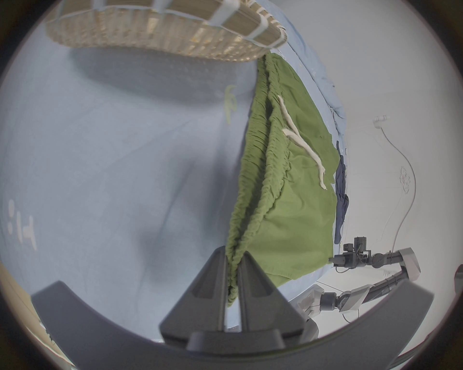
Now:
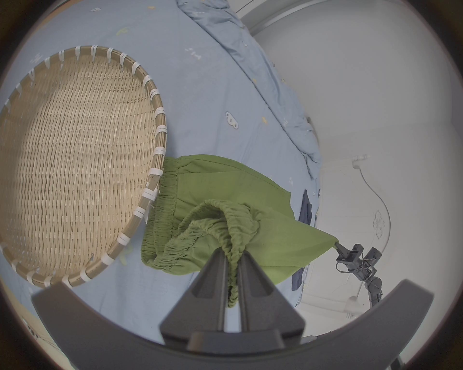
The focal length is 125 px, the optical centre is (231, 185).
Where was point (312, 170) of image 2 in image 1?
[339, 125]
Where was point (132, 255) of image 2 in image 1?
[235, 116]
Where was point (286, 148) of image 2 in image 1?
[318, 94]
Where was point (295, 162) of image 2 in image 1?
[326, 110]
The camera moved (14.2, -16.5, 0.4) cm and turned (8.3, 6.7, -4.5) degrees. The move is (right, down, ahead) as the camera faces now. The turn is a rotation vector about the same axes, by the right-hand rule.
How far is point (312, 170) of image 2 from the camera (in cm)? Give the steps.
In image 1: (339, 125)
Lens distortion: too large to triangulate
Estimated depth: about 83.5 cm
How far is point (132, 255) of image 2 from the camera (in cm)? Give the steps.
In image 1: (235, 116)
Lens distortion: too large to triangulate
Estimated depth: about 14.0 cm
